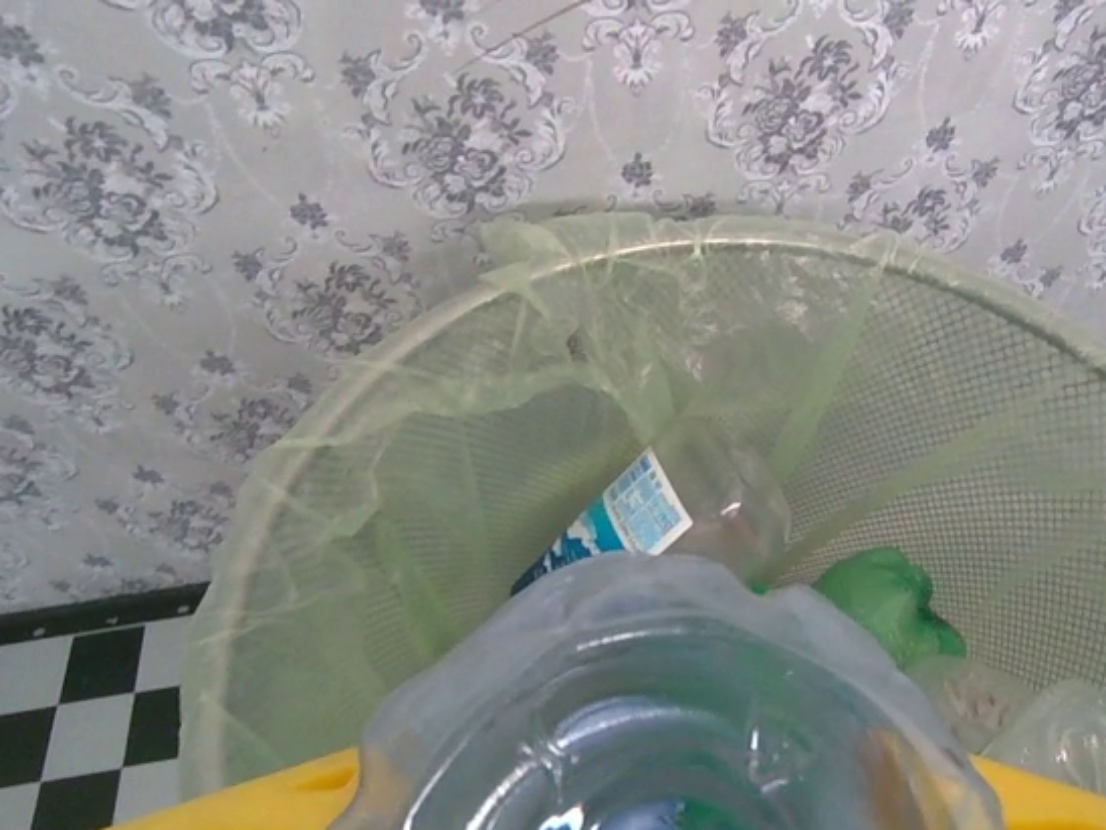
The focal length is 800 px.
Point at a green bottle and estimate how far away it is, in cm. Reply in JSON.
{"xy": [878, 586], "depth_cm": 30.8}
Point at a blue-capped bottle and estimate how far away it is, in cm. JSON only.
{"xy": [699, 493], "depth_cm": 29.4}
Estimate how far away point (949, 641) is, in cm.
29.0
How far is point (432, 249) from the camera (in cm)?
29.4
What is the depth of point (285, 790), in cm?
7.6
